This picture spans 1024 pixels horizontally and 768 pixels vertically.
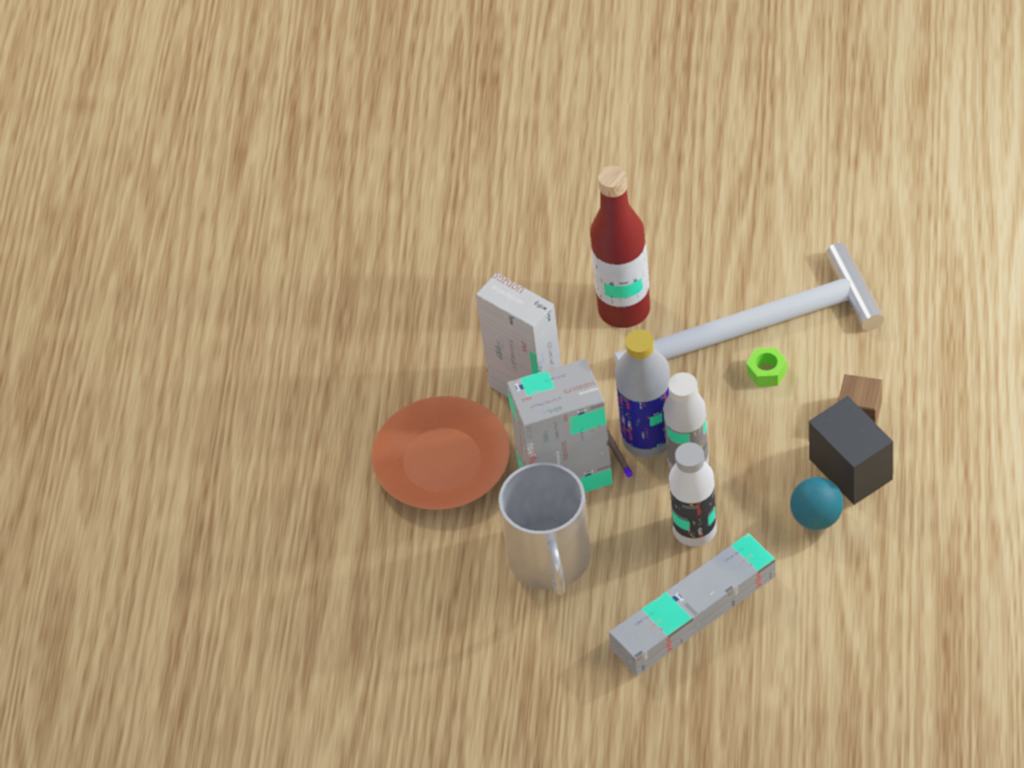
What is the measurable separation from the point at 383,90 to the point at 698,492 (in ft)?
2.51

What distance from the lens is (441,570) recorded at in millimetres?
3721

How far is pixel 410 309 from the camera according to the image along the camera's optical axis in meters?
3.94

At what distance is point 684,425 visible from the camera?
3.69 meters

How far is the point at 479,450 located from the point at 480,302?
176mm

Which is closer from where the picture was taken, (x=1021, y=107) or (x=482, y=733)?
(x=482, y=733)

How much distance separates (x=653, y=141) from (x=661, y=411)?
45.1 cm

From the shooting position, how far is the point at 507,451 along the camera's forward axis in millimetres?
3783

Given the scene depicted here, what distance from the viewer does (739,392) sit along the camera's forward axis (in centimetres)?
382.8

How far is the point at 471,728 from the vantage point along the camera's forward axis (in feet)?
11.82

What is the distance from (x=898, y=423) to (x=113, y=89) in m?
1.06

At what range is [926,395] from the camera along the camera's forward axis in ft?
12.48

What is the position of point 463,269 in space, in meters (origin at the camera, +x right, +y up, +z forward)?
(-0.055, 0.131, 3.963)

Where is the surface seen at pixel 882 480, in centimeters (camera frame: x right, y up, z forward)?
(39.9, -10.4, 372.9)

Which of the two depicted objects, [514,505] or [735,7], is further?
[735,7]

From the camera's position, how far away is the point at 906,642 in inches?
142.51

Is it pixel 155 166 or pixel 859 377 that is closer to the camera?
pixel 859 377
